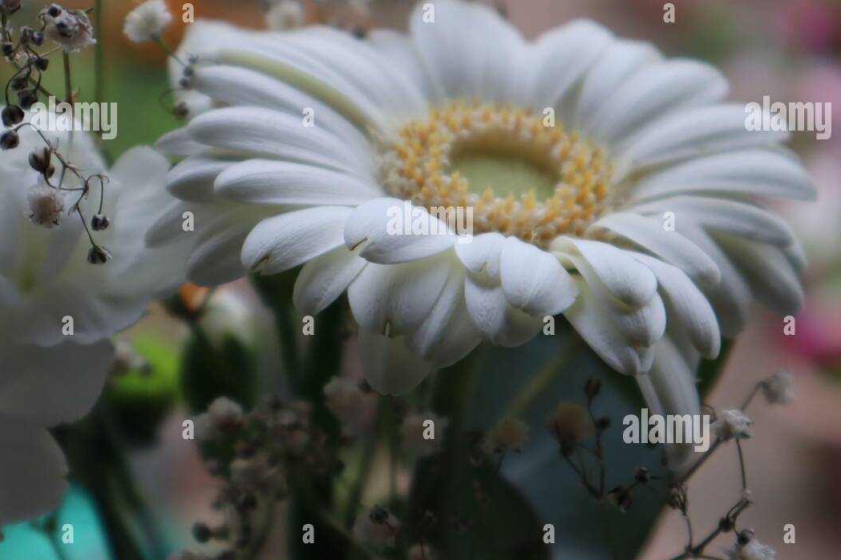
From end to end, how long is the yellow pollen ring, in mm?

34 mm

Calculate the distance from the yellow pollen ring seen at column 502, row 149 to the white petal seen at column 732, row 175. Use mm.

44 mm

